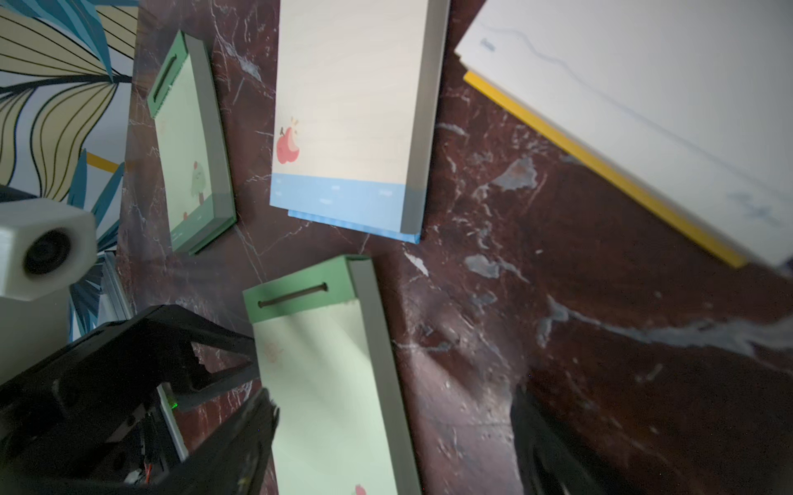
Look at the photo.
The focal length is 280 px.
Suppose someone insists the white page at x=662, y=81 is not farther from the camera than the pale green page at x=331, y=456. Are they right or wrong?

Right.

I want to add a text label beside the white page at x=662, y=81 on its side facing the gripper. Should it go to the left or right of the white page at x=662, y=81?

Left.

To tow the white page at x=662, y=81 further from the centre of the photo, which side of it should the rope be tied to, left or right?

Right.

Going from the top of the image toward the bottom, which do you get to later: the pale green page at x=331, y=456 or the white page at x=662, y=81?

The pale green page.

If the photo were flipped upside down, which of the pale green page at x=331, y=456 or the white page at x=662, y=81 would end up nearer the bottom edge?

The white page.

